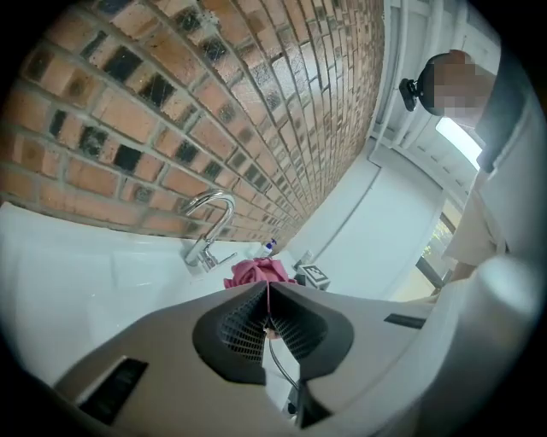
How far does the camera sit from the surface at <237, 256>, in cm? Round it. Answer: Somewhere near 60 cm.
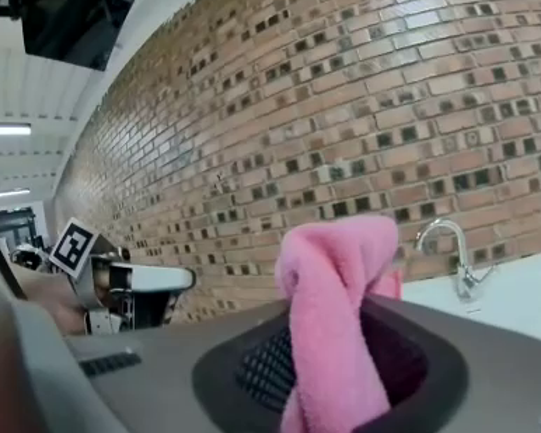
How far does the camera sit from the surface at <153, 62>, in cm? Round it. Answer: Somewhere near 112 cm.
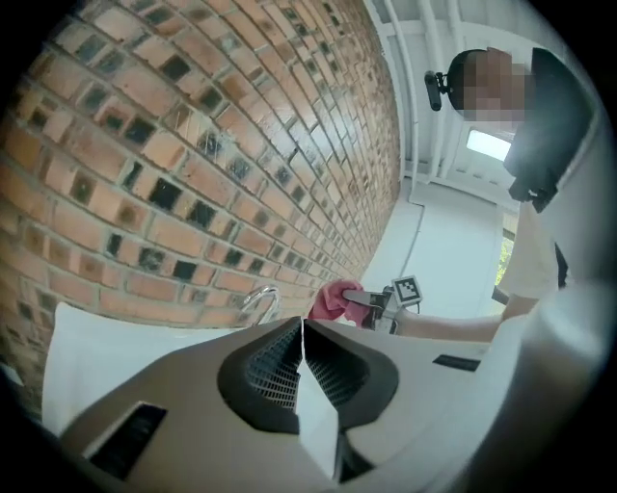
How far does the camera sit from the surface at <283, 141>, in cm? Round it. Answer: Somewhere near 31 cm.
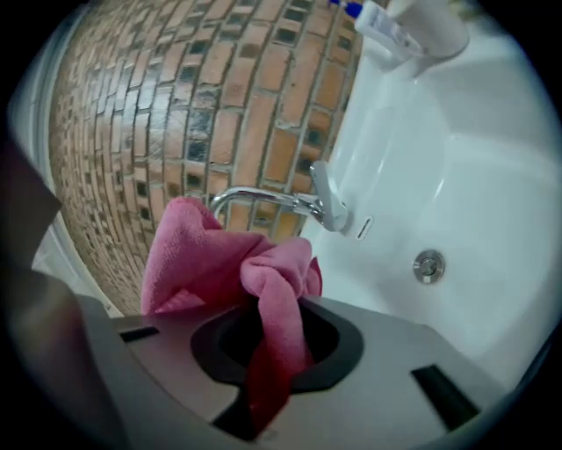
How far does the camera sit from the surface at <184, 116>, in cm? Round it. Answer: Somewhere near 20 cm.
